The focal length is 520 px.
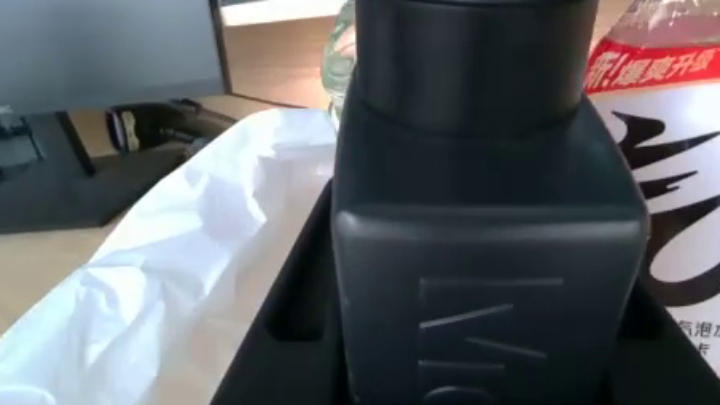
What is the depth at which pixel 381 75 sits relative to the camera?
0.07m

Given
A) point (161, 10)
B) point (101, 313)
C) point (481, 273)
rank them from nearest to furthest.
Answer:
point (481, 273)
point (101, 313)
point (161, 10)

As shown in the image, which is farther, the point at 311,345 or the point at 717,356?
the point at 717,356

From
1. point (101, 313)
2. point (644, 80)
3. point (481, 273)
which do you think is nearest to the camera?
point (481, 273)

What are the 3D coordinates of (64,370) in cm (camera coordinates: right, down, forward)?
(-8.7, 5.0, 16.1)

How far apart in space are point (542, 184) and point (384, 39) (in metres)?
0.03

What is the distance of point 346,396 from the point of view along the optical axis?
7.6cm

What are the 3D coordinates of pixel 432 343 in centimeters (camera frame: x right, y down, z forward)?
(0.9, 1.8, 6.6)

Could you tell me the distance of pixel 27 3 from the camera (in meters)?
0.60

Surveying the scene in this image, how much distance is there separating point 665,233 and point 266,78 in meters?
0.56

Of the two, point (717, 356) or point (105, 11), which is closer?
point (717, 356)

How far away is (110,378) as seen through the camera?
17.1 centimetres

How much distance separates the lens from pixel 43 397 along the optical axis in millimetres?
156

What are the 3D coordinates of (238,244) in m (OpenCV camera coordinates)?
(-0.048, 0.017, 0.213)

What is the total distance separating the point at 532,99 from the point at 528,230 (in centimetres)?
1.8

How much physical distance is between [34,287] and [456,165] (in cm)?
58.3

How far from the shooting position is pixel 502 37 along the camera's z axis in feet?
0.20

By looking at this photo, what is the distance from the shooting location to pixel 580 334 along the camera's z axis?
0.207ft

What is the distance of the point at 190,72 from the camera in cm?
55.3

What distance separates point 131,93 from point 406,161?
0.58 m

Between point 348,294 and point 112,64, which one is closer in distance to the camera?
point 348,294

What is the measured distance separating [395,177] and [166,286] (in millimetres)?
143

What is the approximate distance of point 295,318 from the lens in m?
0.09
